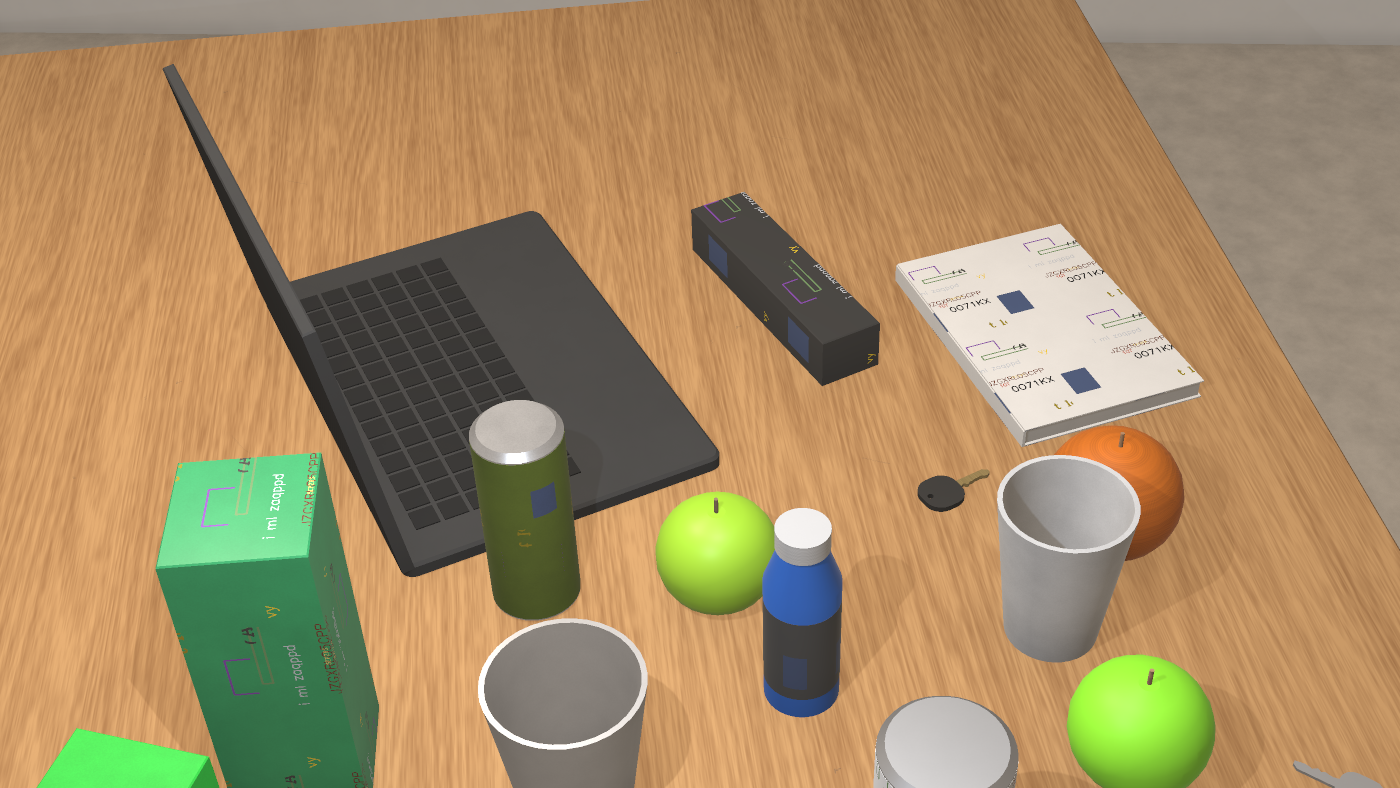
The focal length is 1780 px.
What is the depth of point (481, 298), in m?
1.277
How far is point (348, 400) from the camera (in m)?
1.193
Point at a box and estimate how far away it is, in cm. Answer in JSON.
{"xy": [270, 622], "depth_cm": 85.2}
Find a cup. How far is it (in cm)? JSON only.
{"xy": [566, 705], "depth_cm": 95.3}
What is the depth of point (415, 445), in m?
1.158
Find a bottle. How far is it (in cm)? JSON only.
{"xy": [802, 616], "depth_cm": 93.9}
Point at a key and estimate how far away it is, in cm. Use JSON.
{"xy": [946, 490], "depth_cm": 112.3}
